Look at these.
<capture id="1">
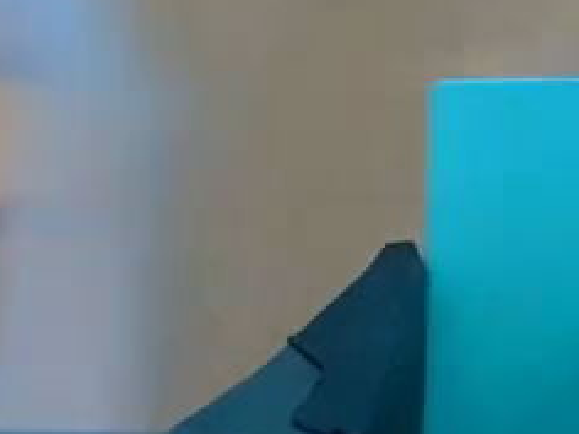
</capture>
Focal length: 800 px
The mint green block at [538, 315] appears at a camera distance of 9.1 centimeters.
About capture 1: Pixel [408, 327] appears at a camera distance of 8.3 centimeters.
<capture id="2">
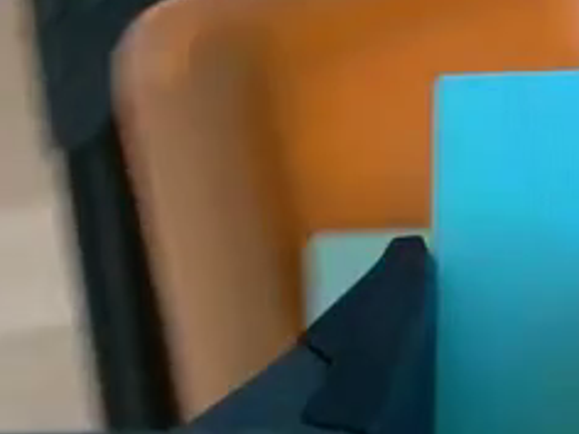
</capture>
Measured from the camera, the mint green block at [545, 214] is 9.4 centimeters away.
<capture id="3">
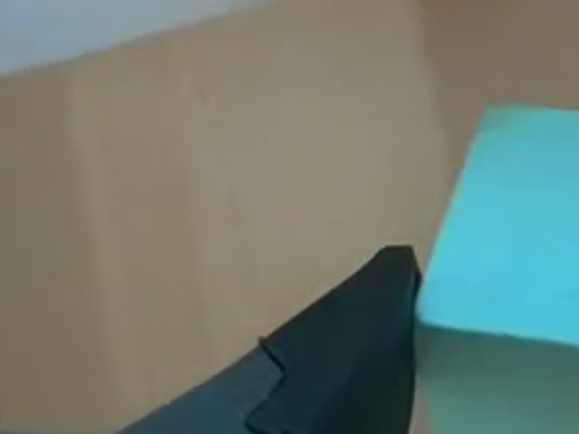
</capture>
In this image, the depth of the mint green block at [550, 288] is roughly 9.2 centimeters.
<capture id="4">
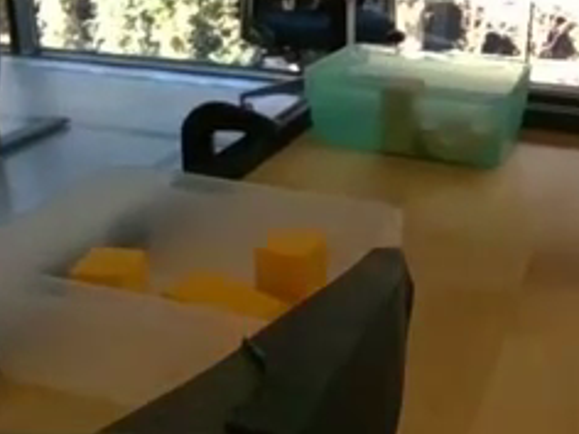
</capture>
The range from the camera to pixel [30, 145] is 356.4 centimeters.
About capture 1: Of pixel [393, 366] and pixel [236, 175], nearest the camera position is pixel [393, 366].
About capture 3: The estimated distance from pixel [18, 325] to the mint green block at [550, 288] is 11.4 centimeters.
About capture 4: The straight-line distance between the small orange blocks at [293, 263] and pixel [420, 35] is 305.7 centimeters.
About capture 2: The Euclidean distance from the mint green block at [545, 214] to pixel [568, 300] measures 1.1 centimeters.
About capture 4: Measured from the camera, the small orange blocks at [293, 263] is 44.4 centimeters away.
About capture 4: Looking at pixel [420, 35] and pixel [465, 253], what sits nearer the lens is pixel [465, 253].
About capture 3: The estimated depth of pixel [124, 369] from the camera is 15.8 centimeters.
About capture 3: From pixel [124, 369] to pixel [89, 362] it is 0.8 centimeters.
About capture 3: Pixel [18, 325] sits 17.0 centimeters from the camera.
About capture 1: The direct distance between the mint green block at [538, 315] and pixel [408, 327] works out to 1.9 centimeters.
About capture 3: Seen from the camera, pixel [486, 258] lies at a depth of 9.7 centimeters.
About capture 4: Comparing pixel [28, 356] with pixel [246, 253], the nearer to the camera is pixel [28, 356].
